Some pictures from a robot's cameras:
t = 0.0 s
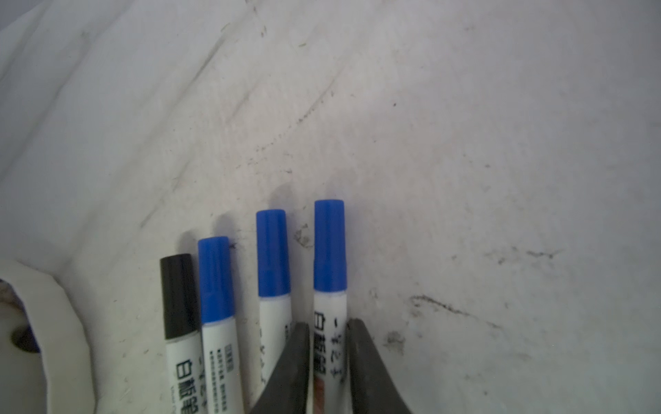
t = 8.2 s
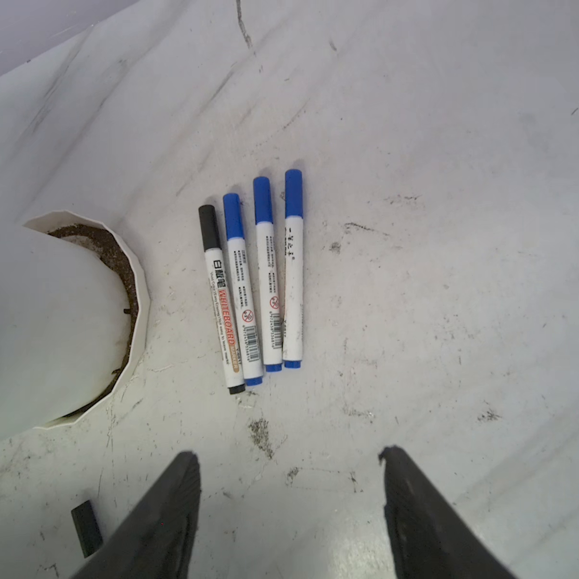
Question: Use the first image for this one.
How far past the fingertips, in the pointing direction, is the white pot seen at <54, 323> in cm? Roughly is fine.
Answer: about 2 centimeters

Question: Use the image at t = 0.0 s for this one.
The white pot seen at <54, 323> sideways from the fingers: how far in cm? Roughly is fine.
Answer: left: 14 centimeters

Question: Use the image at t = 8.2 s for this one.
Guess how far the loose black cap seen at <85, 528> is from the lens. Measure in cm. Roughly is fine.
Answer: about 25 centimeters

